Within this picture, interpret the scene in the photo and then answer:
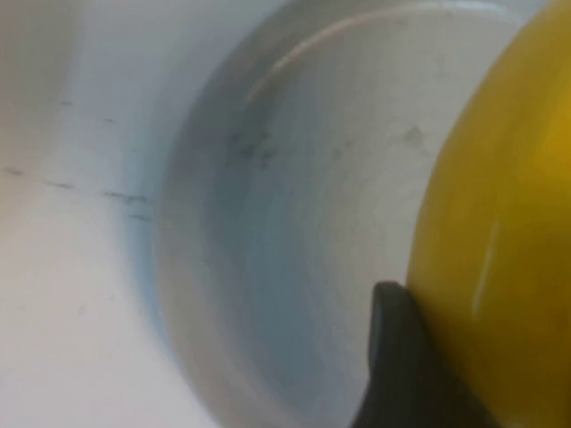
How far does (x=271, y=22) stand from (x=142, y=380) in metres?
0.14

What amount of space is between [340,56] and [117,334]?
5.30 inches

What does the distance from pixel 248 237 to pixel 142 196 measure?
0.04 m

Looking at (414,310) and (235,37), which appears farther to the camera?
(235,37)

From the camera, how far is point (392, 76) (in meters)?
0.20

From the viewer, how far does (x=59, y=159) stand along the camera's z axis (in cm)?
20.4

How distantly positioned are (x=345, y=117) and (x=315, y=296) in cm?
6.9

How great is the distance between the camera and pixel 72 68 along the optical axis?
20.3 cm

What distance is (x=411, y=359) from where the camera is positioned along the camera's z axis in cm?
8.4

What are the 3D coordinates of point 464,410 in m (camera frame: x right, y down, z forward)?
(0.022, 0.025, 0.069)

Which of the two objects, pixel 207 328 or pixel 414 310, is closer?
pixel 414 310

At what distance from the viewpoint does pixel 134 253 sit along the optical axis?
20.7 centimetres

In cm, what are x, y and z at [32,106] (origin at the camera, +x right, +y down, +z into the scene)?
(-9.4, -4.0, 20.2)

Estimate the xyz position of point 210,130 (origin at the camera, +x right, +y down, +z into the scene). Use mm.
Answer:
(-27, -30, 197)

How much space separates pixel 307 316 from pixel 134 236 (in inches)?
2.87

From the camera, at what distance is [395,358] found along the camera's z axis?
0.276 ft

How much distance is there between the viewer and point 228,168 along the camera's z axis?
0.669 feet

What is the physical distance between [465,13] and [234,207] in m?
0.11

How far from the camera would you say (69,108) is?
0.667 ft

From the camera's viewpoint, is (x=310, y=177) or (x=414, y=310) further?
(x=310, y=177)

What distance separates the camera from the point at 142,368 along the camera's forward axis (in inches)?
8.22
